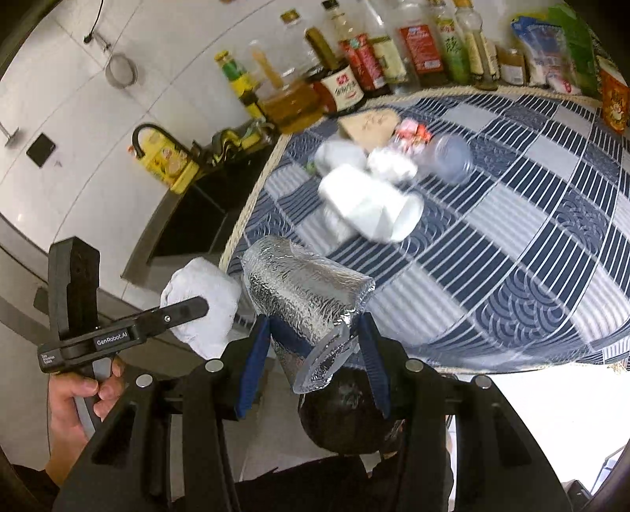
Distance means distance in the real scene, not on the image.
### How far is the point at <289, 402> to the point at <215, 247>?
815 millimeters

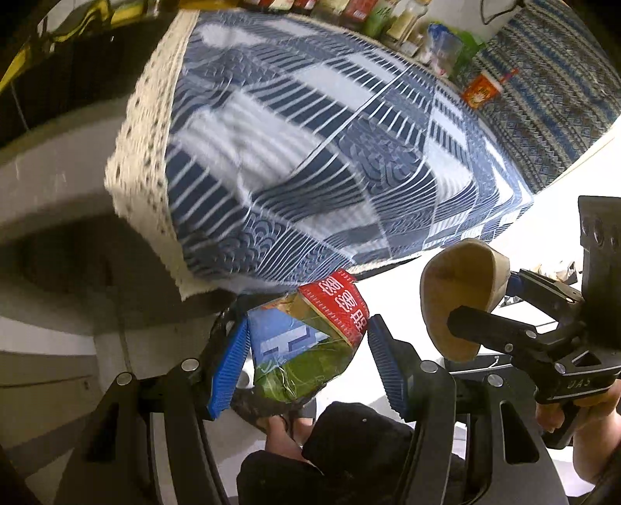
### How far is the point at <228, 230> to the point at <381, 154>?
128 millimeters

